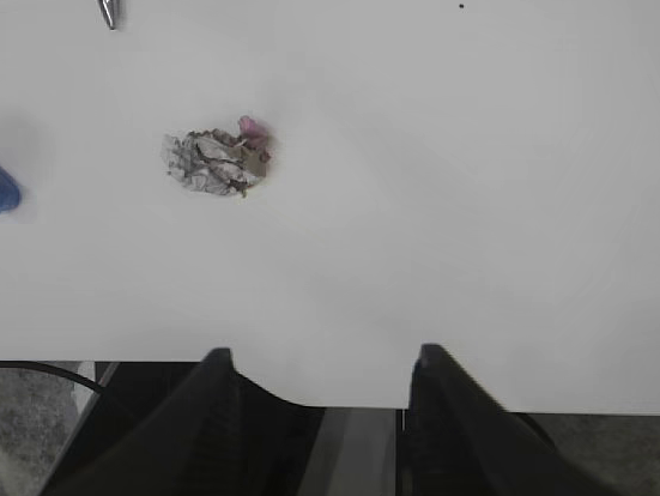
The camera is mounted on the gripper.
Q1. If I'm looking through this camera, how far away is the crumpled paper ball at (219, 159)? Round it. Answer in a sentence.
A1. Along the camera's viewing axis, the crumpled paper ball at (219, 159) is 30 cm out.

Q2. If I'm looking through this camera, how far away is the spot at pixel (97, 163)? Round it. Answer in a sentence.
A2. Along the camera's viewing axis, the spot at pixel (97, 163) is 33 cm out.

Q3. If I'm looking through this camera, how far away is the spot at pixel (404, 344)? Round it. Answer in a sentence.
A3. Along the camera's viewing axis, the spot at pixel (404, 344) is 32 cm out.

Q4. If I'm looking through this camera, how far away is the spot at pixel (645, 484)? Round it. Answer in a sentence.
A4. Along the camera's viewing axis, the spot at pixel (645, 484) is 103 cm out.

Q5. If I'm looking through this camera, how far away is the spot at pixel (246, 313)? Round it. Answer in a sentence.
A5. Along the camera's viewing axis, the spot at pixel (246, 313) is 33 cm out.

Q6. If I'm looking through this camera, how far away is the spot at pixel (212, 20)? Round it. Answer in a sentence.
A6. Along the camera's viewing axis, the spot at pixel (212, 20) is 31 cm out.

